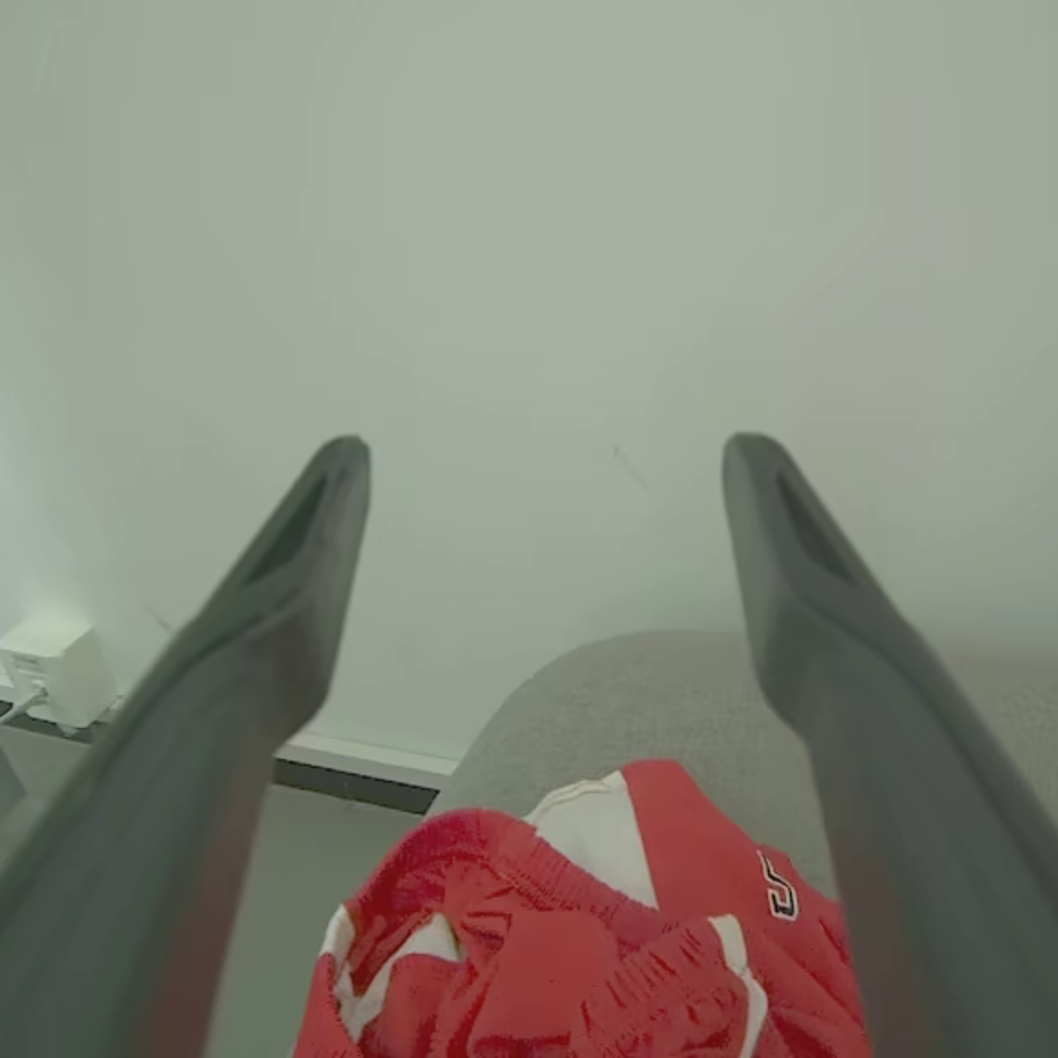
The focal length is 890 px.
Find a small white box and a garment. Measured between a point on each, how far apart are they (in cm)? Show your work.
Small white box: pixel (50, 653), depth ≈ 85.4 cm
Garment: pixel (593, 927), depth ≈ 25.3 cm
Difference in the image plane ≈ 49.7 cm
Depth difference = 85.4 - 25.3 = 60.1 cm
Straight-line distance = √(difference in the image plane² + depth difference²) = √(49.7² + 60.1²) = 78.0 cm
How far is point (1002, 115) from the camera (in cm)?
43.3
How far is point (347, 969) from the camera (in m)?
0.287
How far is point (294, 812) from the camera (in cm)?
82.2
